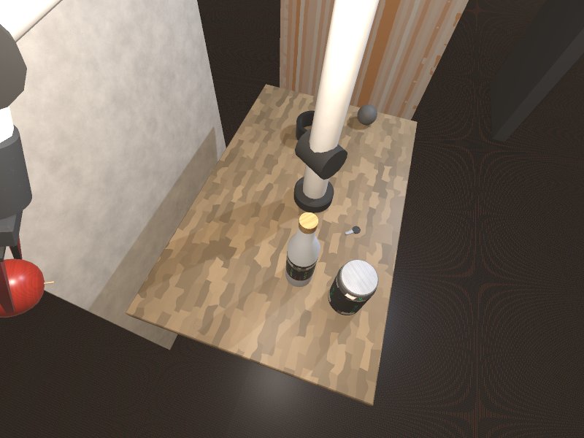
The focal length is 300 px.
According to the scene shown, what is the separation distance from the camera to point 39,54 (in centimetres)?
50.7

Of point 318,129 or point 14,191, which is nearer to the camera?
point 14,191

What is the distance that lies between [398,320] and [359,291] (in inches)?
47.02

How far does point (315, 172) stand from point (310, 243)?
18.4 centimetres

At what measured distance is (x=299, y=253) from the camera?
0.52m

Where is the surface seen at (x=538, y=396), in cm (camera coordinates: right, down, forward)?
(115.1, 82.7, 140.0)

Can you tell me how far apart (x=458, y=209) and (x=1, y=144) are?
214.0 cm

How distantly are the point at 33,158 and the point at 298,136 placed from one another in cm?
59.6

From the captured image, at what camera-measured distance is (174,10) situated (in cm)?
78.7

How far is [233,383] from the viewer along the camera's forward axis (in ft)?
4.49

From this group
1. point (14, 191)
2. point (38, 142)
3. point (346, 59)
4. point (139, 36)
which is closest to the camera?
point (14, 191)

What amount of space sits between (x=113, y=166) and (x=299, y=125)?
49.1cm

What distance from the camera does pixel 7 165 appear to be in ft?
0.83

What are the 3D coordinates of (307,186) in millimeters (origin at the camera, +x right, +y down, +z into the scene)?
(37, -76, 700)

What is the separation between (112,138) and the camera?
71.0 cm

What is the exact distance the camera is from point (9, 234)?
0.902 feet

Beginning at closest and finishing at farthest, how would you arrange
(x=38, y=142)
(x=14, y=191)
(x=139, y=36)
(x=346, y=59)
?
(x=14, y=191)
(x=346, y=59)
(x=38, y=142)
(x=139, y=36)

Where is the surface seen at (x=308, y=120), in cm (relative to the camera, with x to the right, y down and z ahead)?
(4.9, -29.4, 88.9)

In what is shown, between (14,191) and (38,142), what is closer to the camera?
(14,191)

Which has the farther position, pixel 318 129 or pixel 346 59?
pixel 318 129

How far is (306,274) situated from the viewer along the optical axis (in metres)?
0.59

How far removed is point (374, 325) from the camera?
614 mm

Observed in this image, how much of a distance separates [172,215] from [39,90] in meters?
0.60
